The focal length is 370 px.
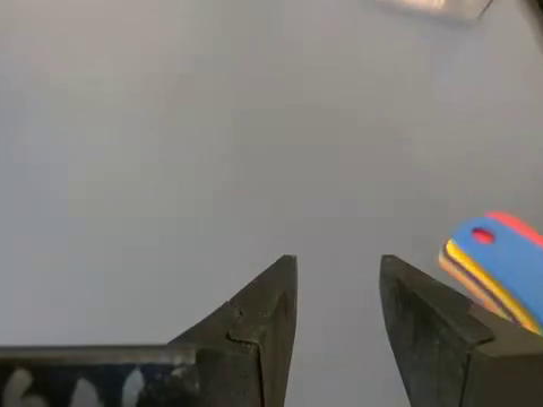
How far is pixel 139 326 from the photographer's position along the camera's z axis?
19.2cm

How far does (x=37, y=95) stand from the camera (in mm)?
274

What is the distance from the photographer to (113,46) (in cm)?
31.0

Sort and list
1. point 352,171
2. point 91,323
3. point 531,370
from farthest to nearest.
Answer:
point 352,171 > point 91,323 > point 531,370

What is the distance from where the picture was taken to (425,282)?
0.082 meters

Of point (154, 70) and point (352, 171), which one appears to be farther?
point (154, 70)

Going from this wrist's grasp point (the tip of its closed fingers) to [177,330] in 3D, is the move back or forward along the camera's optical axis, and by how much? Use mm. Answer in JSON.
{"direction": "forward", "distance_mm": 84}

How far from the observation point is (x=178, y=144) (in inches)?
10.18

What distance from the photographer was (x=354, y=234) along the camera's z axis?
0.229 m

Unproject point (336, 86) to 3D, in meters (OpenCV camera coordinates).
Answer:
(0.056, -0.099, 0.307)

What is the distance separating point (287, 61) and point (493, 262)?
9.41 inches

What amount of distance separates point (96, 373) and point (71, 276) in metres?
0.190

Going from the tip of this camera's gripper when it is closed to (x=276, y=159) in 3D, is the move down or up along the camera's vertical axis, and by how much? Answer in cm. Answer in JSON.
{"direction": "up", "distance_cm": 5.0}

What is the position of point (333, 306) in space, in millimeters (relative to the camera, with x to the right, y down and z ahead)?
(35, 58, 203)

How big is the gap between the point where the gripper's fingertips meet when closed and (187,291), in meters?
0.119

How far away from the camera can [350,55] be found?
1.089ft

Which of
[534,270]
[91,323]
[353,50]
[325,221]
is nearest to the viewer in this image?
[534,270]

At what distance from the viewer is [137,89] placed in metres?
0.284

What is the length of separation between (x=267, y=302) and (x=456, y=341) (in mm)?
36

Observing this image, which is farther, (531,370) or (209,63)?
(209,63)

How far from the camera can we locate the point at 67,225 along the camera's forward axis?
0.720ft

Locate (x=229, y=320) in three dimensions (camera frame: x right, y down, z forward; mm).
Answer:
(-7, 21, 67)

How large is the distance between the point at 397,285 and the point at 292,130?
20.2 centimetres

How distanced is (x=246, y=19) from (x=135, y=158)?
0.186 metres

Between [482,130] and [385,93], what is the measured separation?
87 mm

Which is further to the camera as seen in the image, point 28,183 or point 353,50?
point 353,50

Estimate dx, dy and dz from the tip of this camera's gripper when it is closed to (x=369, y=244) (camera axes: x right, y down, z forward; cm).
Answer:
(4.1, 0.6, 11.7)
